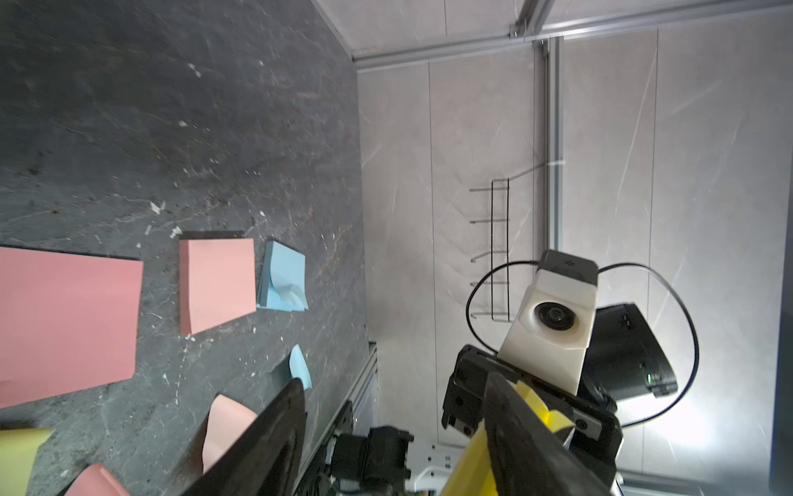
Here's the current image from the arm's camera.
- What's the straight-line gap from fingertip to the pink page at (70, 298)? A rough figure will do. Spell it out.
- twenty-one centimetres
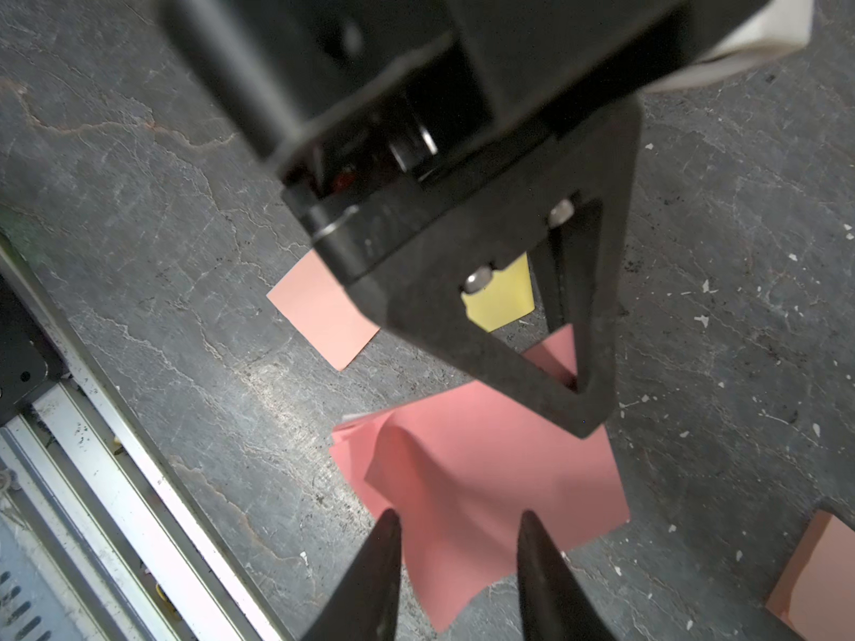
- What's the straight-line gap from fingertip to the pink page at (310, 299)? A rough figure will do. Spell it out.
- twenty centimetres
